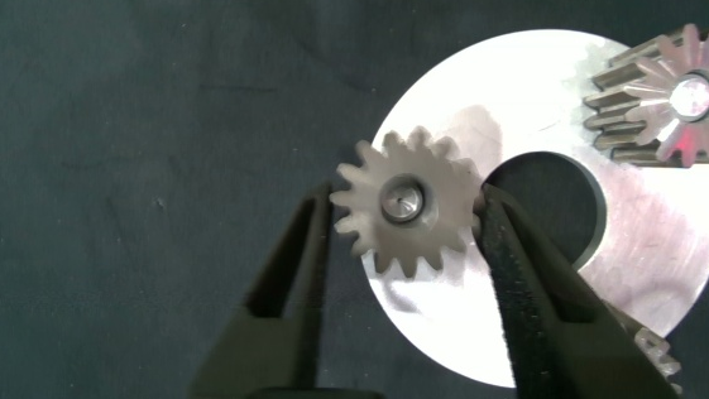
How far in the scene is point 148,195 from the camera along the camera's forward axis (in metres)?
0.170

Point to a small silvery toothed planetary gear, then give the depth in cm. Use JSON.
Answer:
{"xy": [406, 205], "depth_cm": 11.8}

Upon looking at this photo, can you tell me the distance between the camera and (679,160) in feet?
0.396

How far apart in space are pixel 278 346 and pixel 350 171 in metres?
0.054

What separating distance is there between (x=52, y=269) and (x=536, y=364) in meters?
0.191

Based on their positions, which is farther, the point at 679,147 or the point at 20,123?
the point at 20,123

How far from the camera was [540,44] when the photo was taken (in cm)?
14.4

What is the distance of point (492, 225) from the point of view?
0.109 metres

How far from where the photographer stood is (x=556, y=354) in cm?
7.0

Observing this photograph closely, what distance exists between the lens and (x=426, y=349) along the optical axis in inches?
6.36

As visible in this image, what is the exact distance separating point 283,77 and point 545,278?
0.392 ft

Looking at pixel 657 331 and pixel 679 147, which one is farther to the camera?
pixel 657 331

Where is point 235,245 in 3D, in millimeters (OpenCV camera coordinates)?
(-48, 19, 169)

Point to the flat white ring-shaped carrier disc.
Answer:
[656,254]

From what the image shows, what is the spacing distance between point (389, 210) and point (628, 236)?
0.322ft

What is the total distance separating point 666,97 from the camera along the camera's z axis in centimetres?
11.8

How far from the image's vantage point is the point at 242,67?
0.162 metres

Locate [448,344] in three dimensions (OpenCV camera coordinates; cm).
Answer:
(3.7, 5.8, 16.1)

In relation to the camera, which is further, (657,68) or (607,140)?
(607,140)
